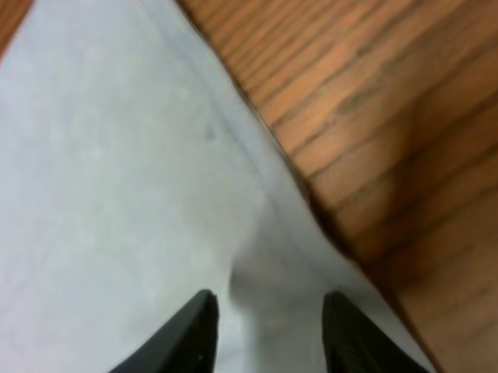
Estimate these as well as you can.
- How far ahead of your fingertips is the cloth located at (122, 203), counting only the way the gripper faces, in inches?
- approximately 1.8 in
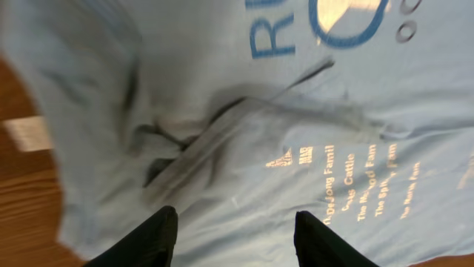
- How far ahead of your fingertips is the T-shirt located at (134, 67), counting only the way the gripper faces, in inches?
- approximately 3.9 in
